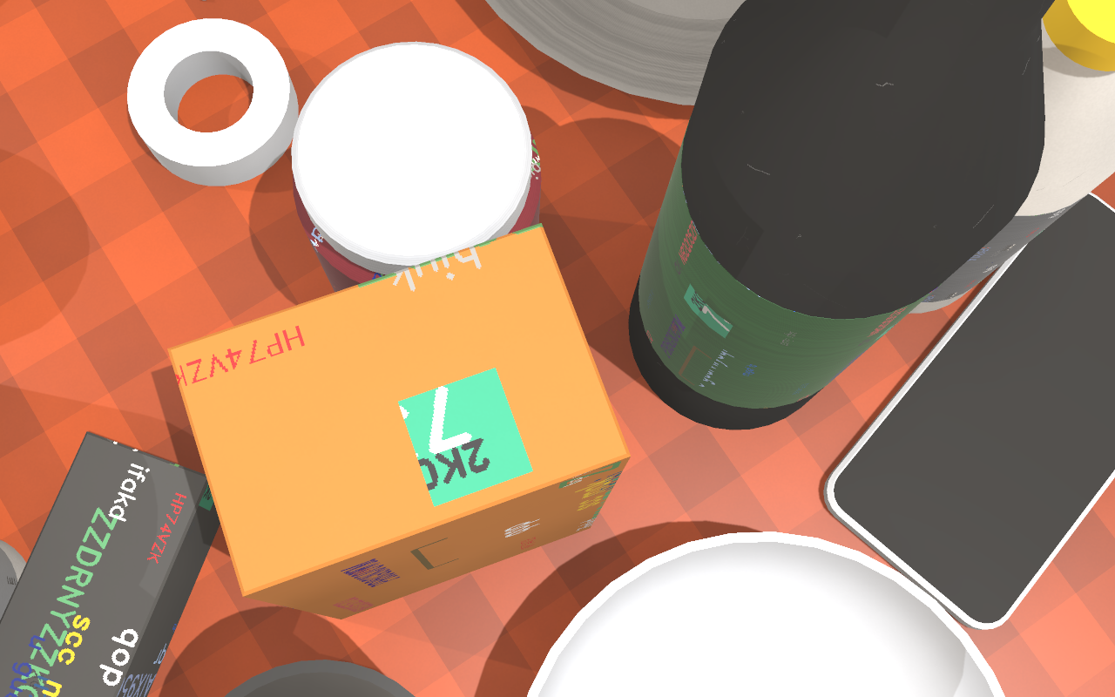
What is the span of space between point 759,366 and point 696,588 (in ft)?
0.30

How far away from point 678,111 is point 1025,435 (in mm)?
173

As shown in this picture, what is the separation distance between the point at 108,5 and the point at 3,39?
0.04 metres

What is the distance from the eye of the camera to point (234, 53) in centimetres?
45.6

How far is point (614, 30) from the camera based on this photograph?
472mm

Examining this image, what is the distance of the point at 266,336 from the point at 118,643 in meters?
0.16

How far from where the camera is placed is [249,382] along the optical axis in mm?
283

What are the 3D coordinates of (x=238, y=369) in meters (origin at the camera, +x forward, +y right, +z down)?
(0.284, -0.072, 0.005)

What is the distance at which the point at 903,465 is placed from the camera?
0.44 m

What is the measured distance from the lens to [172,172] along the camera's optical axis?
46.2cm

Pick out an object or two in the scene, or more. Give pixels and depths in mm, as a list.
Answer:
- box (402, 429): 282 mm

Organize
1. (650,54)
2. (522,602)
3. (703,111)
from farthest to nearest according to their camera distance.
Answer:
(650,54) → (522,602) → (703,111)

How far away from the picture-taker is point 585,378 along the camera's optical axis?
28.6 cm

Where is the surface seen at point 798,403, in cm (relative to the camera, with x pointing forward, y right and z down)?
(42.0, 8.0, 1.8)

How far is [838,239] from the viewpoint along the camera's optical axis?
0.26 metres

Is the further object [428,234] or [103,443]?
[103,443]

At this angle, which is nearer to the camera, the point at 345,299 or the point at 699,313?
the point at 345,299

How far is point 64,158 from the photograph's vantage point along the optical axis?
1.523ft
